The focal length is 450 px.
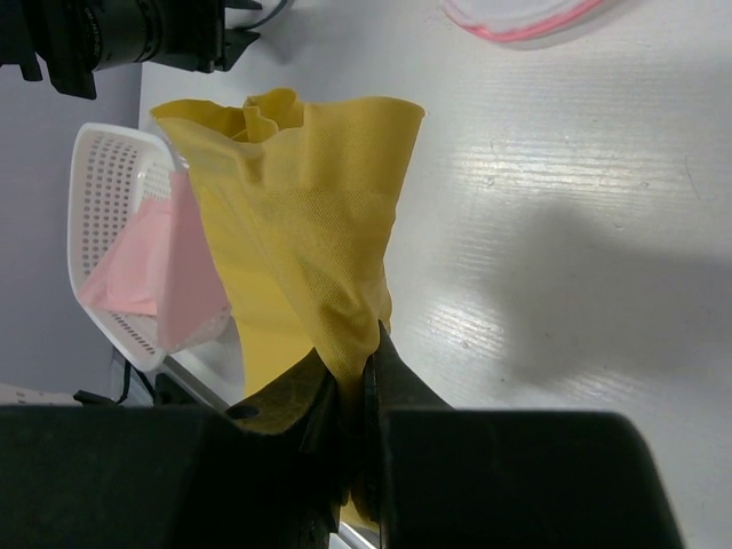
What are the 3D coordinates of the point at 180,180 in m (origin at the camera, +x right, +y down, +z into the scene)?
(-0.170, -0.080, 0.390)

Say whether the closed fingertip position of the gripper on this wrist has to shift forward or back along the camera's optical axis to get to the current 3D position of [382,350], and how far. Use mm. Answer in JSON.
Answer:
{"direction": "back", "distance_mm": 39}

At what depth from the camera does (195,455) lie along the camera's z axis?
32 mm

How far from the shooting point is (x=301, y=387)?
0.088 meters

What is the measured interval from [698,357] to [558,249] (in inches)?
3.32

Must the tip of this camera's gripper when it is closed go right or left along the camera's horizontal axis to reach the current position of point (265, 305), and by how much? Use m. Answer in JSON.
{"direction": "left", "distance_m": 0.038}

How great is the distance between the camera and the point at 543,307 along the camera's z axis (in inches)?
10.25

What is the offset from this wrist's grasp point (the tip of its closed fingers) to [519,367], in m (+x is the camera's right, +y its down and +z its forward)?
(0.093, 0.039, 0.122)

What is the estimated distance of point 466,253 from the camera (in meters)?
0.295

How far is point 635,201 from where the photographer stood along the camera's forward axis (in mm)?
227

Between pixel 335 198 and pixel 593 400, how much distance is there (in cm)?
20.8

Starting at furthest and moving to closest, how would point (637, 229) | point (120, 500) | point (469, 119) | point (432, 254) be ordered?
point (432, 254), point (469, 119), point (637, 229), point (120, 500)

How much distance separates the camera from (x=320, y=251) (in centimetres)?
10.5

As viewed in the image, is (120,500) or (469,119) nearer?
(120,500)

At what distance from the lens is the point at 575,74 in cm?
24.5

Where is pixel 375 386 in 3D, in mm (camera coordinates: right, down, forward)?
(0, 22, 88)

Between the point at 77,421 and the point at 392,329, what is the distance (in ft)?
1.012

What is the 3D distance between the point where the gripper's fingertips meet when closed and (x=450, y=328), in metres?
0.167

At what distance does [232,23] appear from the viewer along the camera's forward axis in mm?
452

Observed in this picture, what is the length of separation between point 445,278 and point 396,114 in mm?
209

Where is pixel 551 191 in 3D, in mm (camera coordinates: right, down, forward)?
(101, -46, 256)

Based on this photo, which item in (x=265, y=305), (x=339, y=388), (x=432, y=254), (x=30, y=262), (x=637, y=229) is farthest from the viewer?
(x=30, y=262)

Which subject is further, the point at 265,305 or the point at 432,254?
the point at 432,254

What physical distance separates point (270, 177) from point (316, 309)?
3.5 centimetres

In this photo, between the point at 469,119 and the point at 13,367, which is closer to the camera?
the point at 469,119

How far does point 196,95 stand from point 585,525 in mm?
616

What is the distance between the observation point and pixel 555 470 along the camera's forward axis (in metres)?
0.031
